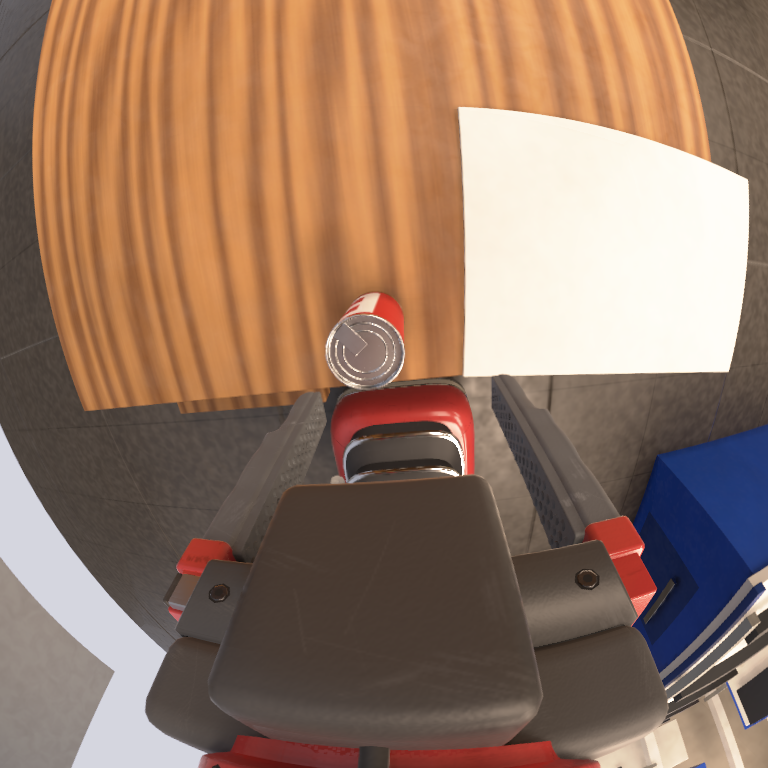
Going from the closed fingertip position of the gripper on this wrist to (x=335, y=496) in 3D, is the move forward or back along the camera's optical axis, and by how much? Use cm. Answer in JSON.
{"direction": "back", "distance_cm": 12.1}

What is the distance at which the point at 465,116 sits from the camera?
28.2cm

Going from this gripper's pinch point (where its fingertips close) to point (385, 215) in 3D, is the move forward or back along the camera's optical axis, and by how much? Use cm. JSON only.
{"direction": "forward", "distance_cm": 16.7}

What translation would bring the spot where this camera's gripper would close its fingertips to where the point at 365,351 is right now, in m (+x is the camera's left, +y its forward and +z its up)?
(0.025, 0.105, 0.032)

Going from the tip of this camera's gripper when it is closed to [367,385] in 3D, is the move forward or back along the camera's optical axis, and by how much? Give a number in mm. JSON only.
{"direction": "forward", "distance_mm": 116}

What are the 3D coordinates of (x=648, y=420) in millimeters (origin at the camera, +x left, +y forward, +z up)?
(-1135, 1221, -157)

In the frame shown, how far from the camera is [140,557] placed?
5.983 feet

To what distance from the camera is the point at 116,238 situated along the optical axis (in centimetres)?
34.6

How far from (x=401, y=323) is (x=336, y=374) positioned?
0.077 metres

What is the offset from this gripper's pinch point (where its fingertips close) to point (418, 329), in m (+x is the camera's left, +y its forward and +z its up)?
(-0.027, 0.214, 0.067)

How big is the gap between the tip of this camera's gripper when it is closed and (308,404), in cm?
4.6

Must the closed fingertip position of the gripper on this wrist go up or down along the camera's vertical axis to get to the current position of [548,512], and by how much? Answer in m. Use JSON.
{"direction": "down", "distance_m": 0.028}

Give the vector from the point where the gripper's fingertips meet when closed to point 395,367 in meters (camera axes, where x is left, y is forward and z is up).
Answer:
(0.002, 0.109, 0.020)

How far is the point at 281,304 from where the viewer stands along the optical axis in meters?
0.378

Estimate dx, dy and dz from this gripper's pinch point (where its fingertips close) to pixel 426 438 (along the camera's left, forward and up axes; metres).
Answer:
(-0.107, 0.806, -0.144)

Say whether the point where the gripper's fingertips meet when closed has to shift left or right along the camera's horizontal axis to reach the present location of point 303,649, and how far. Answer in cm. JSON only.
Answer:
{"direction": "left", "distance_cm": 1.8}

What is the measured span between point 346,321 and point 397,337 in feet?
0.133

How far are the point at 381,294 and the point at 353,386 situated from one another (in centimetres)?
11.9

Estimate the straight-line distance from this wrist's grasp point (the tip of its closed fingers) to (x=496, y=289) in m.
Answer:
0.241

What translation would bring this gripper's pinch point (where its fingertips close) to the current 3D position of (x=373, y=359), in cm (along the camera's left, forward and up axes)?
(1.9, 10.7, 2.6)
